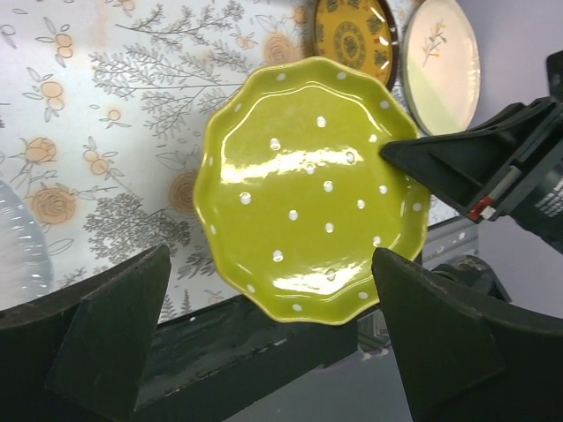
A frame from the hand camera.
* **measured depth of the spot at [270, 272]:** 25.1 cm
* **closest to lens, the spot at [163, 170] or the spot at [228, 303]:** the spot at [163, 170]
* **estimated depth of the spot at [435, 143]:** 27.7 cm
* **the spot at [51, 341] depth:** 7.0 cm
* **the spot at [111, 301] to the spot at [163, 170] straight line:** 21.3 cm
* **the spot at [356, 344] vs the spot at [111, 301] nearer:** the spot at [111, 301]
